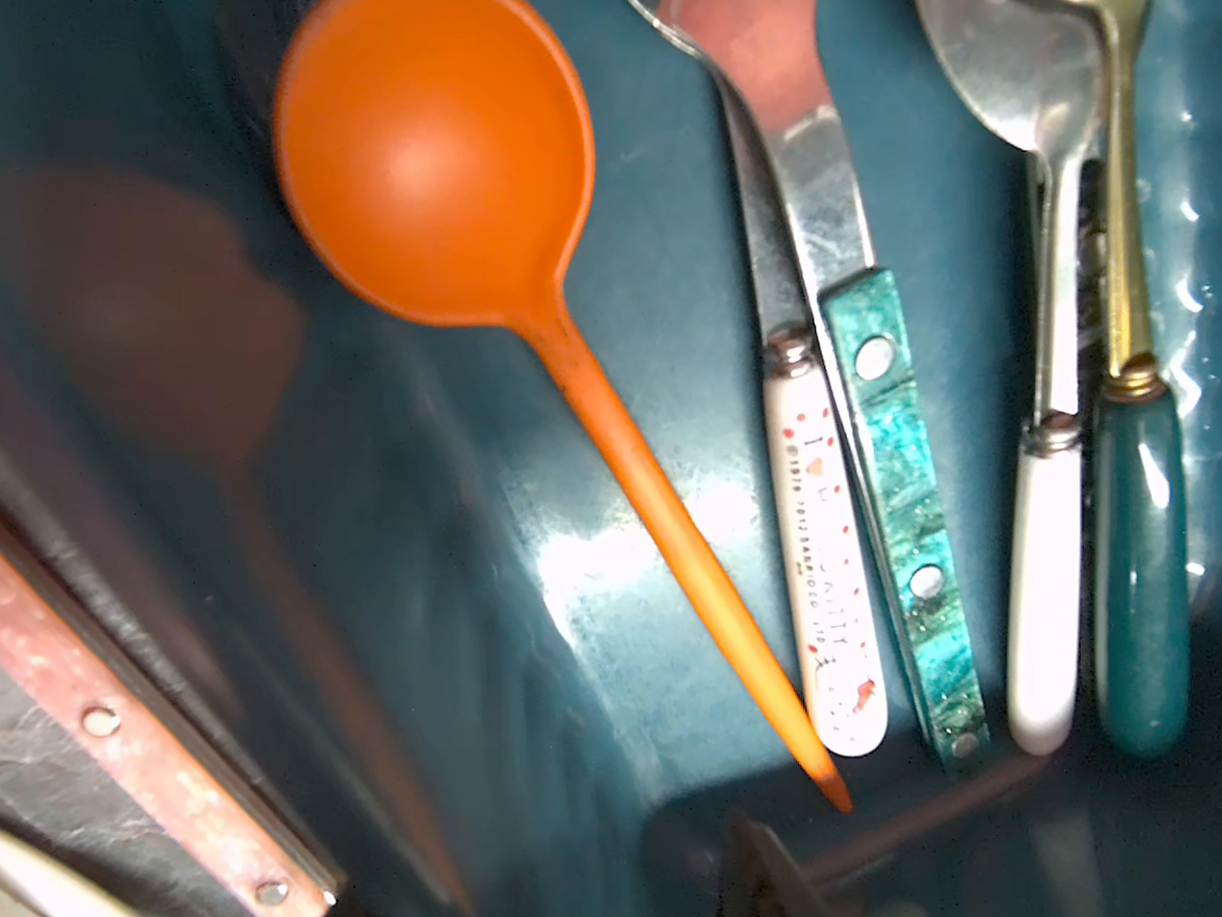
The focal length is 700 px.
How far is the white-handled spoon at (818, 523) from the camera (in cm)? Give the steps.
Actual size ~ 11.0 cm
Opposite edges: (767, 161), (852, 756)
Size in pixels = sqrt((852 - 767)**2 + (756 - 161)**2) = 601 px
Distance from the camera = focal length * actual size / size in pixels = 700 * 11.0 / 601 = 12.8 cm
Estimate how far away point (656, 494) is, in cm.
12.2
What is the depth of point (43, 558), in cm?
11.8
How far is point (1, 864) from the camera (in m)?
0.132
